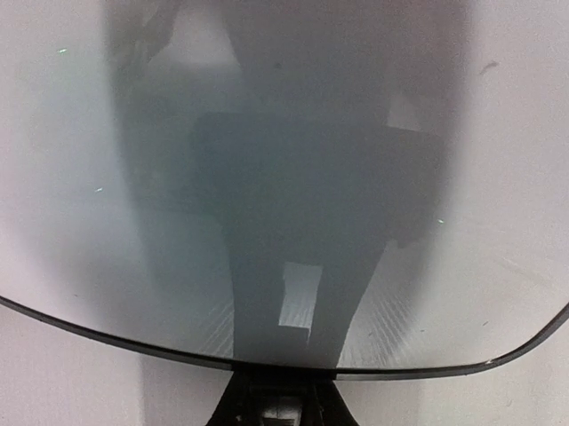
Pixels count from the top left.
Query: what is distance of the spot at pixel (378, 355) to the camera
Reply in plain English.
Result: Depth: 3.0 inches.
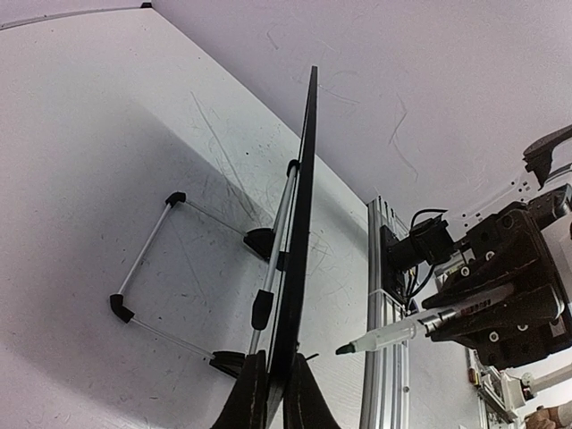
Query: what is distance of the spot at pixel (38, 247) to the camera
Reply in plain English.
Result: Depth: 7.6 inches.
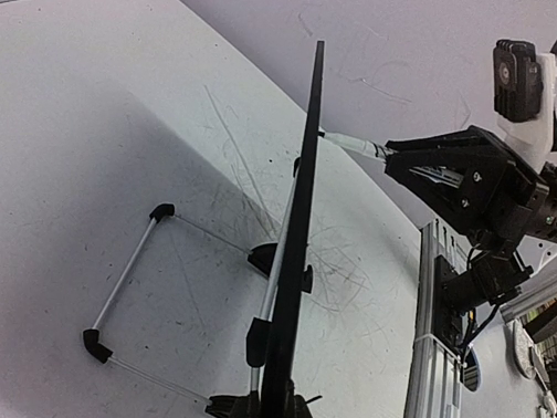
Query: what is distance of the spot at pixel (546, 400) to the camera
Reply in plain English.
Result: Depth: 27.4 inches.
